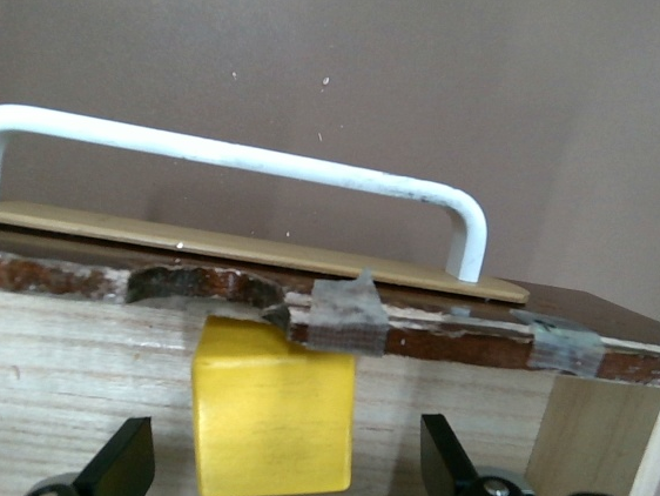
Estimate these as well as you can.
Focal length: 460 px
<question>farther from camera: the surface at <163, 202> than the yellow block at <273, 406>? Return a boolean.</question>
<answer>True</answer>
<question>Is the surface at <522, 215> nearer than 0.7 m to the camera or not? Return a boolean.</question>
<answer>True</answer>
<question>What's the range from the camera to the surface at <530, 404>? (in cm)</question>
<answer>Approx. 20.4 cm.</answer>
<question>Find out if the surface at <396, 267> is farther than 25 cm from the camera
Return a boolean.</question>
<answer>False</answer>
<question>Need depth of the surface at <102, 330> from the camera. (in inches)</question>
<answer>Approx. 6.7 in.</answer>
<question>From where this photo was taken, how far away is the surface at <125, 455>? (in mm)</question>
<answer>Approx. 124 mm.</answer>
